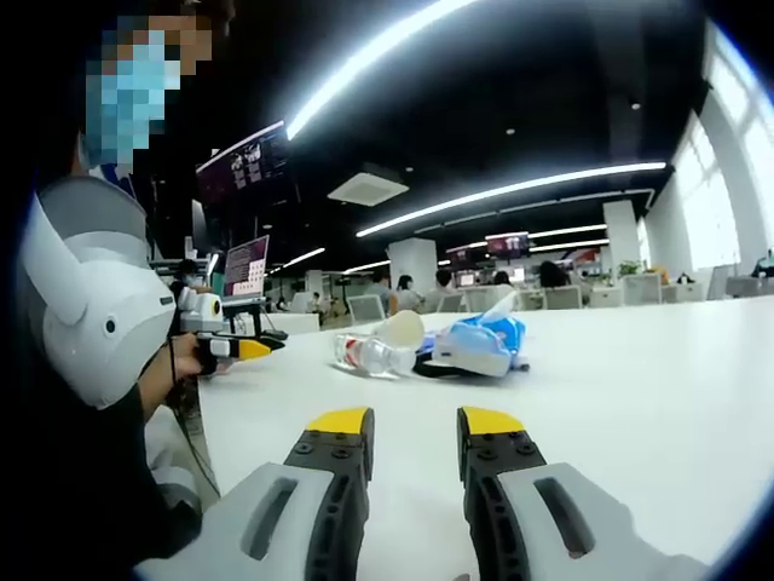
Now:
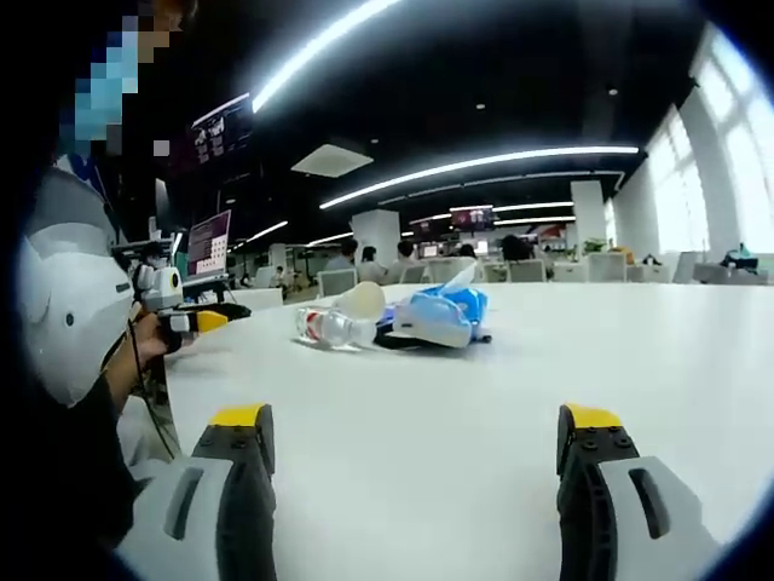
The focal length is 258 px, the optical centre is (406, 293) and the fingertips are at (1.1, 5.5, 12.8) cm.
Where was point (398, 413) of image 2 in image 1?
[435, 439]
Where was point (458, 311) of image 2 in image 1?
[497, 340]
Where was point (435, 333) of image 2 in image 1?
[474, 362]
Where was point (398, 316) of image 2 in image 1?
[438, 345]
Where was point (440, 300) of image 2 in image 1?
[480, 330]
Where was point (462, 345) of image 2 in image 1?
[501, 374]
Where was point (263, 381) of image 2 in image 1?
[300, 405]
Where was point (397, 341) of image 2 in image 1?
[436, 370]
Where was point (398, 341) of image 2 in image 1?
[437, 370]
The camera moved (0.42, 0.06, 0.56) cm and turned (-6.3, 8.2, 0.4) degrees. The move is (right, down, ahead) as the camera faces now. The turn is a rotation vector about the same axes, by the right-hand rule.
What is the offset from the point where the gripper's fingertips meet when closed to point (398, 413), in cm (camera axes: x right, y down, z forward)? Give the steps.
Same point in image 1: (435, 439)
Lens distortion: too large to triangulate
Depth by eye: about 19.7 cm
Right of the camera: about -0.7 cm
Down from the camera: about 9.9 cm
From the fingertips = (right, down, depth) - fingertips = (-0.7, 9.9, 19.7) - (1.1, 5.5, 12.8) = (-1.8, 4.4, 6.9) cm
If I closed now, would that point be between the fingertips? no
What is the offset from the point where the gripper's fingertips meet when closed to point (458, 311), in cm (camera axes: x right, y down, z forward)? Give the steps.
Same point in image 1: (497, 340)
Lens distortion: small
Without the rotation = (497, 340) rotated by (6.3, -8.2, -0.4) degrees = (456, 309)
Shift in x = 456 - 458 = -2 px, too small to triangulate
Depth by eye: about 30.2 cm
Right of the camera = (x - centre x) * depth / focal length = (458 - 406) * 30.2 / 258 = 6.1 cm
Down from the camera = (y - centre y) * depth / focal length = (311 - 293) * 30.2 / 258 = 2.1 cm
From the fingertips = (right, down, depth) - fingertips = (6.1, 2.1, 30.2) - (1.1, 5.5, 12.8) = (5.0, -3.4, 17.4) cm
If I closed now, would that point be between the fingertips? no
